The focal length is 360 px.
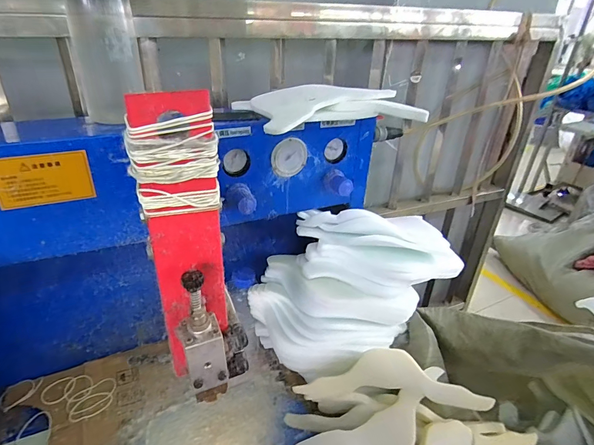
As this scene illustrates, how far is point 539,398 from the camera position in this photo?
94.9 cm

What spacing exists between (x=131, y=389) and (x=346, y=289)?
0.416m

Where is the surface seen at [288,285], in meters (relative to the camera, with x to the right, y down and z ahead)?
(-0.017, 0.106, 0.608)

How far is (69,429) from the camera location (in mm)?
538

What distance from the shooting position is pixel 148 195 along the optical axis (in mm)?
268

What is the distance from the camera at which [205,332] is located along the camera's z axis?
319 millimetres

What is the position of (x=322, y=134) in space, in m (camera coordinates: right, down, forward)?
(0.036, -0.132, 0.543)

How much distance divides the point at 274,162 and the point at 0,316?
19.79 inches

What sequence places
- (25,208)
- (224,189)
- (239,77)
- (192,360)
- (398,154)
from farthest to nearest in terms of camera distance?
(398,154), (239,77), (224,189), (25,208), (192,360)

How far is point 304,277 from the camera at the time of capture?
1.773ft

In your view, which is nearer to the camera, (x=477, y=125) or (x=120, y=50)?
(x=120, y=50)

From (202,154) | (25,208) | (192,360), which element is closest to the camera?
(202,154)

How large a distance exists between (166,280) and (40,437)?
1.500ft

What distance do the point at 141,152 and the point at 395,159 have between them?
0.669 meters

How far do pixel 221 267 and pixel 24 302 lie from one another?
1.436 ft

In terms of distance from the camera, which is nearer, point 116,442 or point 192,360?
point 192,360

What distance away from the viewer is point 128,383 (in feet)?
2.021

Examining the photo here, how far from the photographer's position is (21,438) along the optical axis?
20.62 inches

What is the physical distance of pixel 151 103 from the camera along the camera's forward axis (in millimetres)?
239

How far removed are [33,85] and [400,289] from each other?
2.155 ft

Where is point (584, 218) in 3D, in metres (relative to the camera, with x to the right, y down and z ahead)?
(1.696, -0.023, 2.262)

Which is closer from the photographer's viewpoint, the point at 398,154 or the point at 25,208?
the point at 25,208

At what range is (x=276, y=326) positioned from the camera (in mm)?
563
